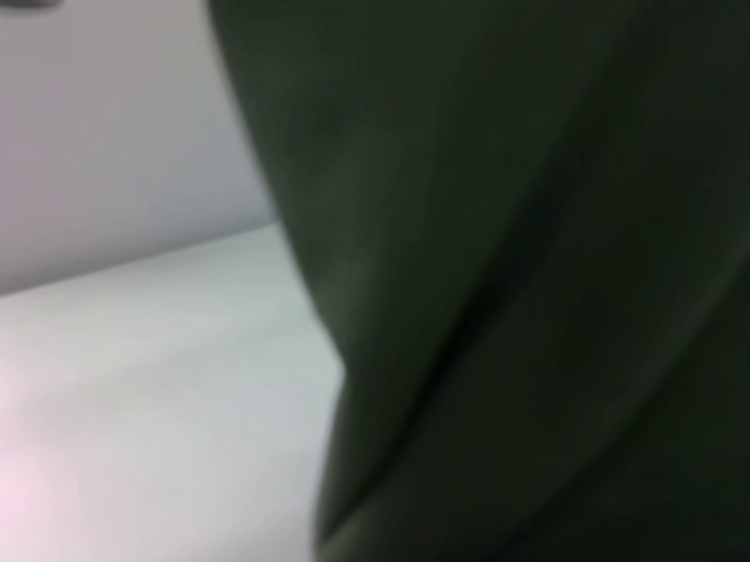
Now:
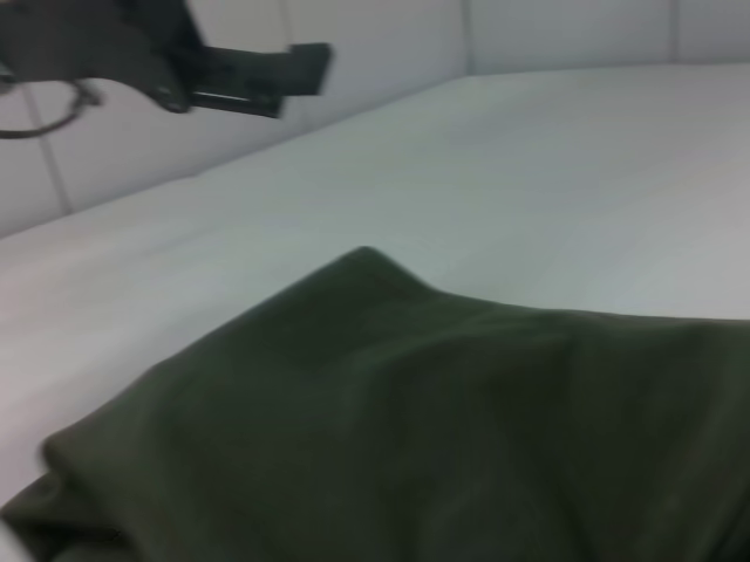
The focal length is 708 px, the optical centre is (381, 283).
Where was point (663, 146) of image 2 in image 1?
out of view
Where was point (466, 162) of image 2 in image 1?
out of view
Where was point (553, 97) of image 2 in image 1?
out of view
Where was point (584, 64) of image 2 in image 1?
out of view
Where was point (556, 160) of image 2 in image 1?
out of view
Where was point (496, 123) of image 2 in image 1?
out of view
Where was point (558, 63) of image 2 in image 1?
out of view
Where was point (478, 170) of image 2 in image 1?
out of view
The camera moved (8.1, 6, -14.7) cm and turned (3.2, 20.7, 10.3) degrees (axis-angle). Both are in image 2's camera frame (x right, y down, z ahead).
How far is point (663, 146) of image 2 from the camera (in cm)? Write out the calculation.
Same point in image 1: out of view, so can't triangulate
Estimated depth ≈ 68.1 cm
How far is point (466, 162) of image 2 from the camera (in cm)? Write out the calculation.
Same point in image 1: out of view, so can't triangulate
Estimated depth ≈ 76.2 cm
